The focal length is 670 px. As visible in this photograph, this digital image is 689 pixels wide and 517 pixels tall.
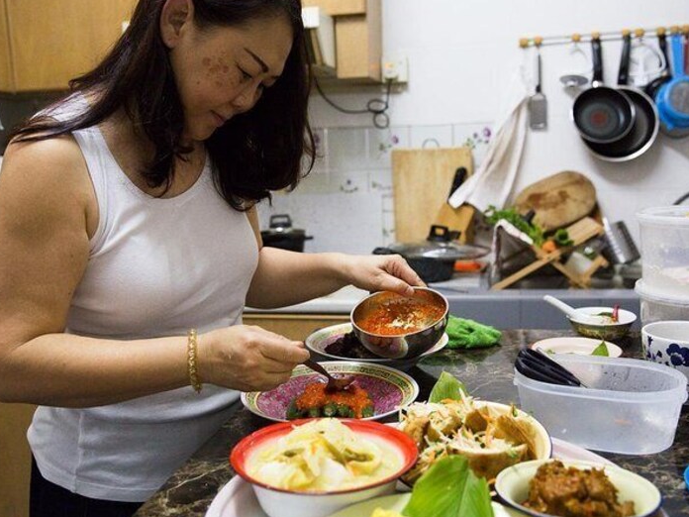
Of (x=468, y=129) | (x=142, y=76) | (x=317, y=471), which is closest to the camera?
(x=317, y=471)

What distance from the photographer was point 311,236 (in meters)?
2.86

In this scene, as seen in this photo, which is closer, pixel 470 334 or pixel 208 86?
pixel 208 86

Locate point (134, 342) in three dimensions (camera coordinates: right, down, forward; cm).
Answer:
(-30, 12, 94)

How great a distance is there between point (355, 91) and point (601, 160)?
100cm

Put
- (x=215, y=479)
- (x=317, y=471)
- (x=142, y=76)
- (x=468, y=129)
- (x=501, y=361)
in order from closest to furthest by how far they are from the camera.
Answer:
(x=317, y=471)
(x=215, y=479)
(x=142, y=76)
(x=501, y=361)
(x=468, y=129)

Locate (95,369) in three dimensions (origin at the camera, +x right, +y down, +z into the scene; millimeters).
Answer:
(-338, 151, 904)

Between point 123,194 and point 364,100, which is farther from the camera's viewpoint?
point 364,100

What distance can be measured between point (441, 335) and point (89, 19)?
2057mm

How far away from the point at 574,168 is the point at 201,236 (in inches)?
75.0

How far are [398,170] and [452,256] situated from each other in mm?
551

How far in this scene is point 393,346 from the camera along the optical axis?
3.80 feet

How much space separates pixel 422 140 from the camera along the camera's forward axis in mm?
2748

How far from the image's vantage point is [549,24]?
2.58 meters

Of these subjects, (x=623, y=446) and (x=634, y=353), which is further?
(x=634, y=353)

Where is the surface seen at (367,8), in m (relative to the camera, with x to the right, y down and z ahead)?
(0.09, -0.93, 2.50)

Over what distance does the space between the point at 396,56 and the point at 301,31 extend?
1.67 meters

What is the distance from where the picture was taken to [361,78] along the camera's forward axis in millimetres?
2619

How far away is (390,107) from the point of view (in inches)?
108

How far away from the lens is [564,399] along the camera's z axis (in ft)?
3.01

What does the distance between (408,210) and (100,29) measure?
139 centimetres

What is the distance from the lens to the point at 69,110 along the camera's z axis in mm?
1017

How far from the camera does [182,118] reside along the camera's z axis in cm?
107
